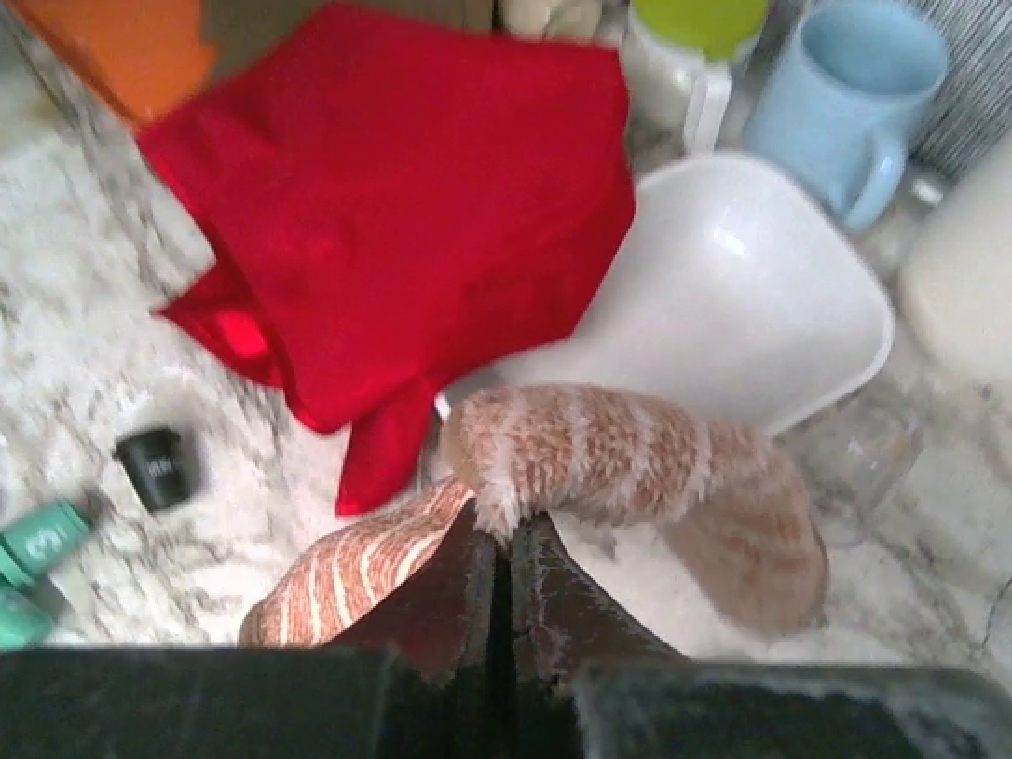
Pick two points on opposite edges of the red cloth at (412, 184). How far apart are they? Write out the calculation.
Actual size ≈ 27.3 cm
Endpoints: (218, 357), (569, 45)
Apparent size = √((569 − 218)² + (357 − 45)²) = 470 px
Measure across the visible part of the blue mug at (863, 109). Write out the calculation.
Actual size ≈ 9.2 cm
Endpoints: (776, 66), (916, 136)
Apparent size = √((916 − 776)² + (136 − 66)²) = 157 px
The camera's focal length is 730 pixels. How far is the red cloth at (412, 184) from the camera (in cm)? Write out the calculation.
Depth = focal length × actual size / apparent size = 730 × 27.3 / 470 = 42.4 cm
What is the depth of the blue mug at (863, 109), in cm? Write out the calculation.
Depth = focal length × actual size / apparent size = 730 × 9.2 / 157 = 42.8 cm
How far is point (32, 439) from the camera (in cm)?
42.2
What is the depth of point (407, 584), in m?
0.097
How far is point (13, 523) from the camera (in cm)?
37.9
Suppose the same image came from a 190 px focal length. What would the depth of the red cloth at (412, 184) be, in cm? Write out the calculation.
Depth = focal length × actual size / apparent size = 190 × 27.3 / 470 = 11.0 cm
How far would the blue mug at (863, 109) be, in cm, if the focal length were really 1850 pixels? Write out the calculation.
Depth = focal length × actual size / apparent size = 1850 × 9.2 / 157 = 108.4 cm
